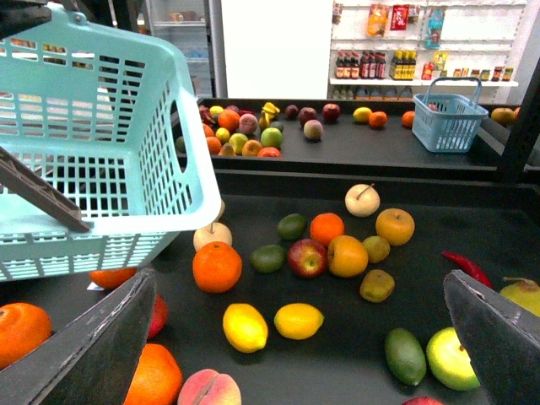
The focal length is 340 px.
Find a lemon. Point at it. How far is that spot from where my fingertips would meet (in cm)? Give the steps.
Where the fingertips would meet: at (296, 282), depth: about 10.0 cm
Lemon: at (297, 321), depth: about 55.6 cm
Forward = object depth - fingertip depth = 55.6 - 10.0 = 45.6 cm
Right of the fingertips: about 3.7 cm
Down from the fingertips: about 16.7 cm
Distance = sqrt(forward^2 + right^2 + down^2) = sqrt(45.6^2 + 3.7^2 + 16.7^2) = 48.7 cm
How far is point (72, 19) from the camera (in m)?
0.389
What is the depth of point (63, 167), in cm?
51.7
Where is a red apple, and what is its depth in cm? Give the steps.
Position in the image: (306, 255)
Edges: (287, 258), (326, 258)
Size in pixels = 326 - 287 = 39 px
Real size: about 8.0 cm
Distance = focal length * real size / size in pixels = 340 * 8.0 / 39 = 69.7 cm
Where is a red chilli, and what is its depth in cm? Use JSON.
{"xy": [458, 261], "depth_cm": 72.3}
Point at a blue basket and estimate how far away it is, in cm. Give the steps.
Position in the image: (90, 90)
Edges: (110, 27), (110, 268)
Size in pixels = 268 - 27 = 241 px
Real size: about 30.0 cm
Distance = focal length * real size / size in pixels = 340 * 30.0 / 241 = 42.3 cm
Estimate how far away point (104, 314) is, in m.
0.077
